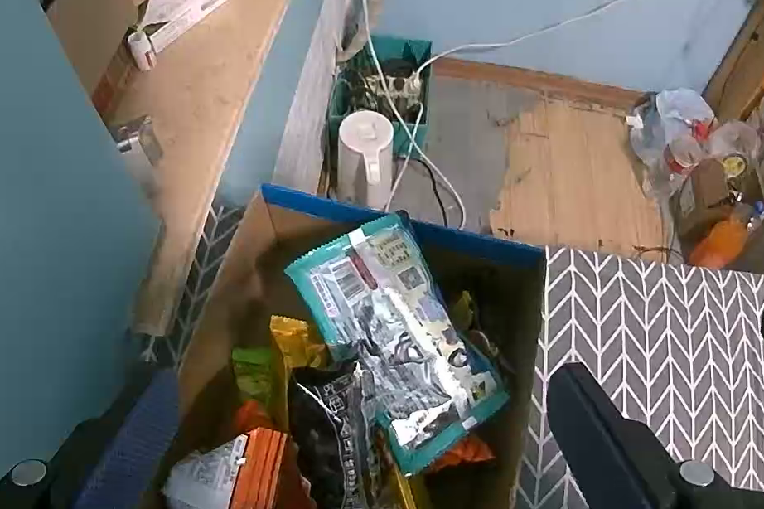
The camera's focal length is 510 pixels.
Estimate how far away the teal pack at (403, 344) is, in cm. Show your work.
Physical size ~ 14.9 cm
Opposite edges: (340, 240), (461, 438)
Size in the image = sqrt((461 - 340)**2 + (438 - 240)**2) = 232 px
Distance = focal length * physical size / size in the image = 510 * 14.9 / 232 = 32.8 cm
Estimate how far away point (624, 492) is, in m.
0.070
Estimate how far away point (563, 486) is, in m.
0.355
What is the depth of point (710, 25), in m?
1.112
